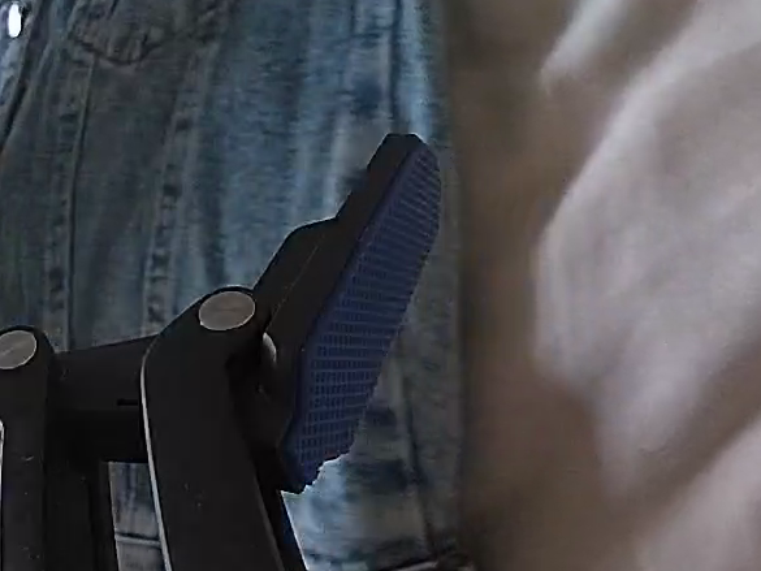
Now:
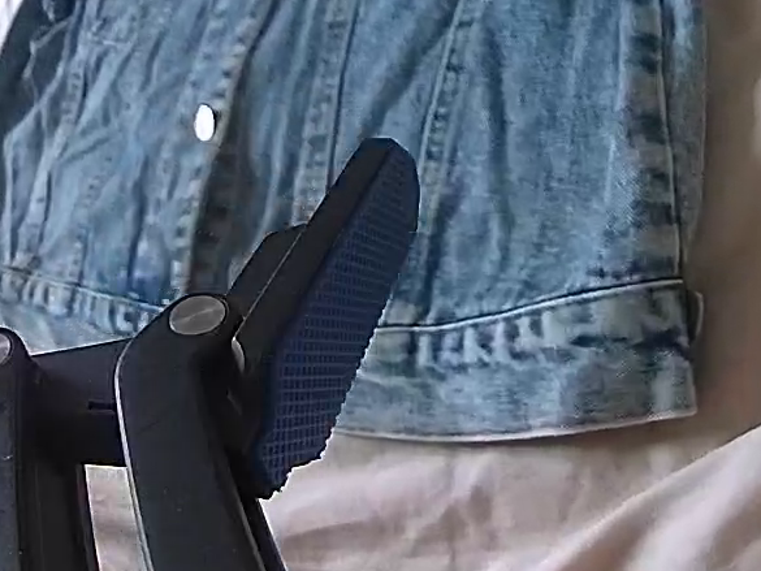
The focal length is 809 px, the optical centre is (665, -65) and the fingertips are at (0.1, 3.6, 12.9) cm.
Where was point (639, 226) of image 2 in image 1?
[353, 499]
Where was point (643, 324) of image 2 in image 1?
out of view
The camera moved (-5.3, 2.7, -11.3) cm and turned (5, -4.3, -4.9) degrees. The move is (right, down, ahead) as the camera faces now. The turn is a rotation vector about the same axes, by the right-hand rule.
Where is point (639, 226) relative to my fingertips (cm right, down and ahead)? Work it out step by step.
In image 1: (353, 499)
Lens distortion: too large to triangulate
Estimated depth ≈ 22.6 cm
Right of the camera ≈ -0.8 cm
Down from the camera ≈ 8.6 cm
From the fingertips = (right, down, depth) - fingertips = (-0.8, 8.6, 22.6) - (0.1, 3.6, 12.9) = (-0.9, 5.0, 9.7) cm
If I closed now, would that point be between the fingertips? no
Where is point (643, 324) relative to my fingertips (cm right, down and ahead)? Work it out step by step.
In image 1: out of view, so can't triangulate
Estimated depth ≈ 21.2 cm
Right of the camera ≈ -0.6 cm
Down from the camera ≈ 11.1 cm
From the fingertips = (right, down, depth) - fingertips = (-0.6, 11.1, 21.2) - (0.1, 3.6, 12.9) = (-0.7, 7.5, 8.3) cm
If I closed now, would that point be between the fingertips? no
